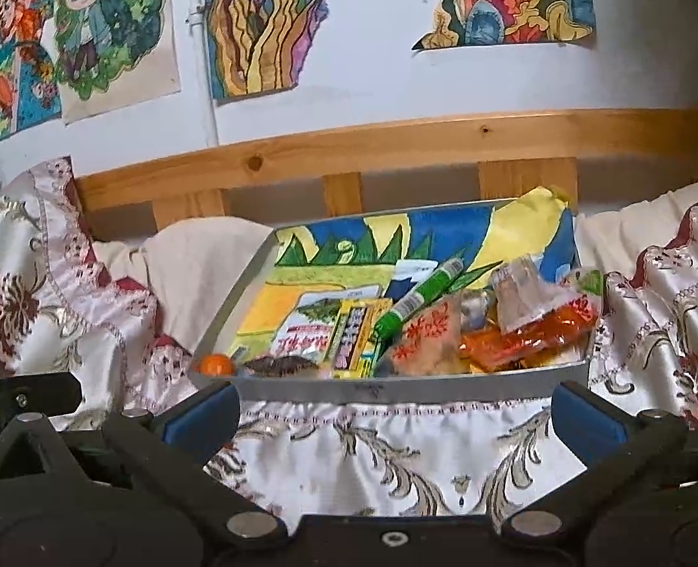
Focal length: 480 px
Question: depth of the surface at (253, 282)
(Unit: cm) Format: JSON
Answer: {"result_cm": 55.5}

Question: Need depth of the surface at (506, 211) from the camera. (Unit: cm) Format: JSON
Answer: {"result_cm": 50.3}

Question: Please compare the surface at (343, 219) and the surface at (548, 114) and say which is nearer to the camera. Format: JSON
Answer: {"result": "surface at (548, 114)"}

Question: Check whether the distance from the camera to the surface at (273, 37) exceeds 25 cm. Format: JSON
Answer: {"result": true}

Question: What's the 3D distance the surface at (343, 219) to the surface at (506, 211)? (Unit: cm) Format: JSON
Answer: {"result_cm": 19.3}

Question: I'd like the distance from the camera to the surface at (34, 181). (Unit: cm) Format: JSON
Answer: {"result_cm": 57.0}

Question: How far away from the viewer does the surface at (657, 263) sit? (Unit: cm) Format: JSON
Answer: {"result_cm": 34.3}

